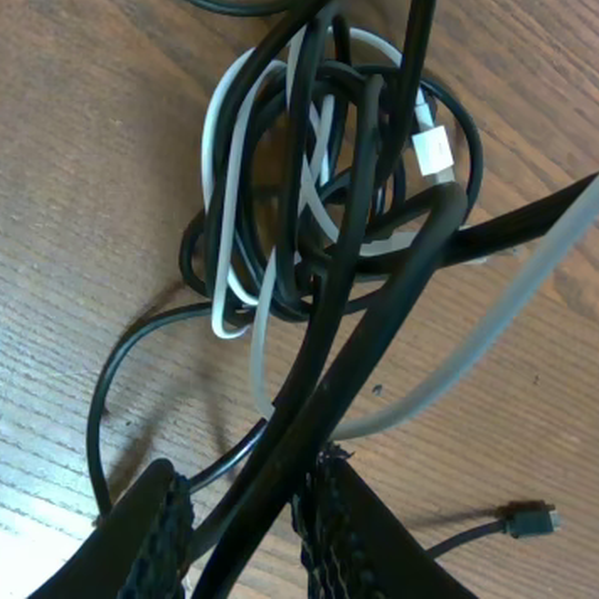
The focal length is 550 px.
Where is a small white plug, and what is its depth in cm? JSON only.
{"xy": [434, 152], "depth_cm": 20.4}
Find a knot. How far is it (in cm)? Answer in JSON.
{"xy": [328, 179], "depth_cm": 19.3}
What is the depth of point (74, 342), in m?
0.201
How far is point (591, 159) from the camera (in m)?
0.243
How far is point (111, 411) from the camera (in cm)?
20.7
